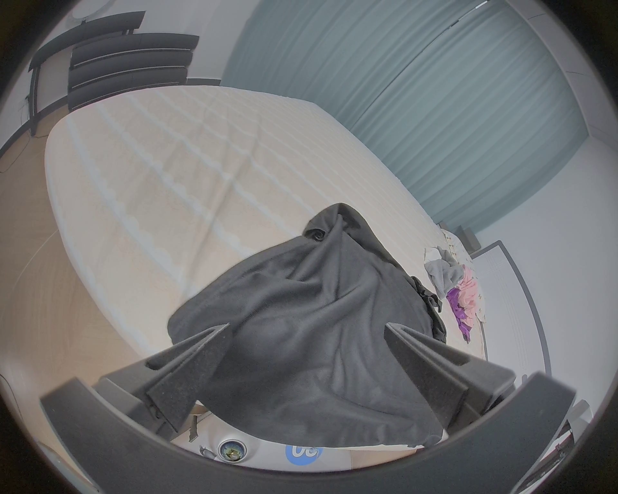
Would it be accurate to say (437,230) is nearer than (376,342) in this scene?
No

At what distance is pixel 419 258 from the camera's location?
0.526 meters

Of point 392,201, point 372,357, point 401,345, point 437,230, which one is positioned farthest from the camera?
point 437,230

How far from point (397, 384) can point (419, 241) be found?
58.2 centimetres

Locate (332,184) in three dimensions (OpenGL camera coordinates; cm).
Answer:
(6.3, 16.0, -41.1)

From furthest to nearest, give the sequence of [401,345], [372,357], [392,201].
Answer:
1. [392,201]
2. [372,357]
3. [401,345]

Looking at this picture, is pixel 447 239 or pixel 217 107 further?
pixel 447 239

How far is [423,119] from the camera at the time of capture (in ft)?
3.238

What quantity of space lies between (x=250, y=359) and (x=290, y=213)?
215 mm

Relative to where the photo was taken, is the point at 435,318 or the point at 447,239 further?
the point at 447,239

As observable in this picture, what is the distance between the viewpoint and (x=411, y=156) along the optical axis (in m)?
1.226

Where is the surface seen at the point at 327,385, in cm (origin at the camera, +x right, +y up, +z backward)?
(2.3, -15.9, -15.6)

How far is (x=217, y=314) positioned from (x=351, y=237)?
268 millimetres

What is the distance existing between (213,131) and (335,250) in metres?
0.335

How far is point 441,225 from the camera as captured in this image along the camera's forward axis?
1461 millimetres

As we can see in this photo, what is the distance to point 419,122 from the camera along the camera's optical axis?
3.328ft

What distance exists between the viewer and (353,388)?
17.0 cm

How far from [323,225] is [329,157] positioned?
0.345m

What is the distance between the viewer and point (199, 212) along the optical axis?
0.608 feet

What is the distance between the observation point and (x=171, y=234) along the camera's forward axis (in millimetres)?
154

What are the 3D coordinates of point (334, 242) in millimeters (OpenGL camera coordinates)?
(42, 6, -258)

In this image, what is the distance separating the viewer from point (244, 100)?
1.399 ft

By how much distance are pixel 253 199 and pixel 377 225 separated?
1.108 ft
